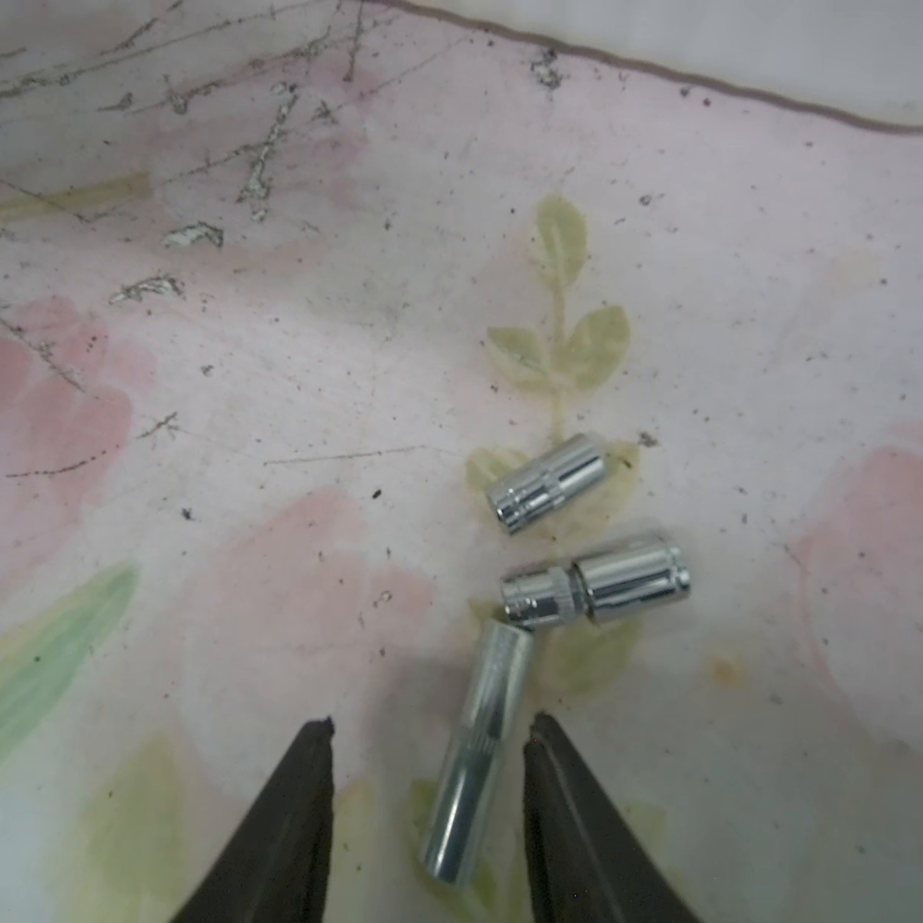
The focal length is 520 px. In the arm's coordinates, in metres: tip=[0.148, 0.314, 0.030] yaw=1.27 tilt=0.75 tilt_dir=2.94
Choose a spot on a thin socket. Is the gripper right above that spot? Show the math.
Thin socket: pixel (504, 661)
Going straight down, the gripper lands at: (433, 727)
Error right in the image ≈ 0.016 m
Error up in the image ≈ 0.013 m
Image right, in the arm's axes = (cos(yaw), sin(yaw)) = (cos(1.27), sin(1.27)) = (0.296, 0.955)
Image up, in the arm's axes = (-sin(yaw), cos(yaw)) = (-0.955, 0.296)
Move = error right · image right + error up · image up = 0.016 · (0.296, 0.955) + 0.013 · (-0.955, 0.296) = (-0.008, 0.019) m
New position = tip + move = (0.148, 0.314) + (-0.008, 0.019) = (0.140, 0.333) m
Length of the move = √((-0.008)² + 0.019²) = 0.021 m
Lined up (within 0.02 m)? 0.021 ≥ 0.02, so no
